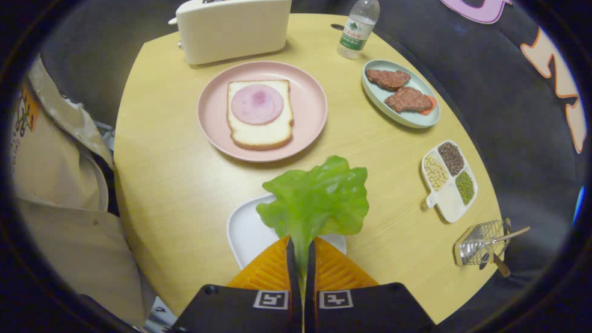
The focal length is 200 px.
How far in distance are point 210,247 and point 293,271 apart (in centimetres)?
17.8

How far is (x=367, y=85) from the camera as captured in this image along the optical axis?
0.324 metres

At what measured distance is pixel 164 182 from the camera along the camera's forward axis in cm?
24.4

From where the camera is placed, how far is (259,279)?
3.33 inches

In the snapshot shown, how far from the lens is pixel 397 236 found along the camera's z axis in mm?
258

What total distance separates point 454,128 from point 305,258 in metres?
0.490

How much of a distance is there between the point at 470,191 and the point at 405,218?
194 millimetres

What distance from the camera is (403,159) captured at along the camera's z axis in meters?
0.308

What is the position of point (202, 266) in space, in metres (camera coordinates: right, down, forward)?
(-0.126, 0.153, 0.209)

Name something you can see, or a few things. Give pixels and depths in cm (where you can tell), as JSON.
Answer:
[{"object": "round ham slice", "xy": [257, 104], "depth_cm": 27.8}, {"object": "small wire basket", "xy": [483, 242]}, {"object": "bread slice", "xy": [259, 137], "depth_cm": 26.4}, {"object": "white tray", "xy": [244, 230], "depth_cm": 23.2}, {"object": "leafy greens", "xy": [316, 200]}]

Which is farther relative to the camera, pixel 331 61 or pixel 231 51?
pixel 331 61

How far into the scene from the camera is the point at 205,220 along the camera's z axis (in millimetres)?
234

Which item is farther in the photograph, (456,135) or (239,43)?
(456,135)

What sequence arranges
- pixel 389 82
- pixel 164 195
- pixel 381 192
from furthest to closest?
1. pixel 389 82
2. pixel 381 192
3. pixel 164 195

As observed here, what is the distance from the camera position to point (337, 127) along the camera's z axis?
31.5 cm

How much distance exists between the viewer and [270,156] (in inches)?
10.41

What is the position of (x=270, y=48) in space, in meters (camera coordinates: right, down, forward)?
(-0.057, -0.282, 0.341)

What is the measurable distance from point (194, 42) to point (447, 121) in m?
0.591
